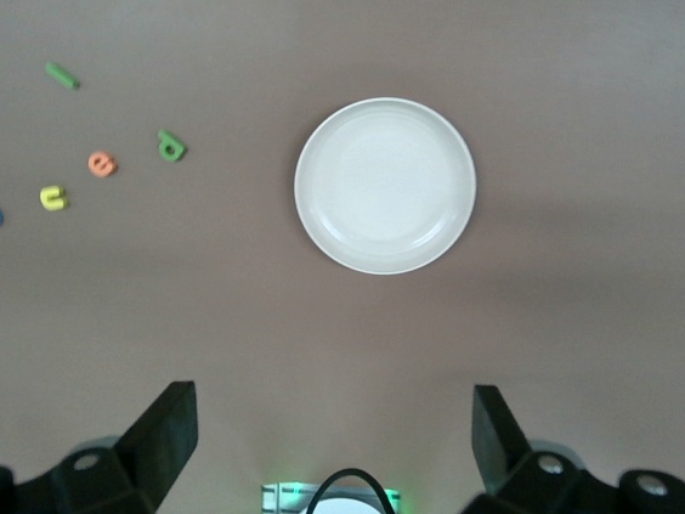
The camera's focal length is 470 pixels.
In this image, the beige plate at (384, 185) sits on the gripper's right.
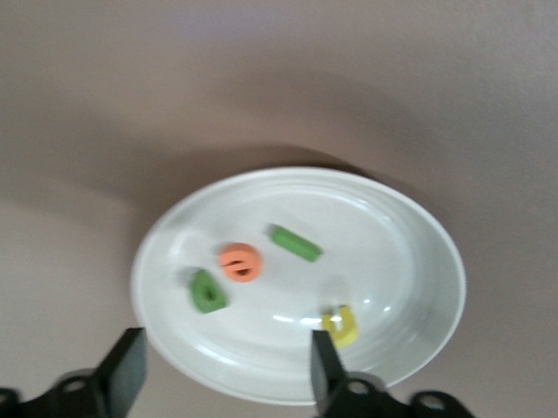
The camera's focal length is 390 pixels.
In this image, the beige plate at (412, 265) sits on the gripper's right.
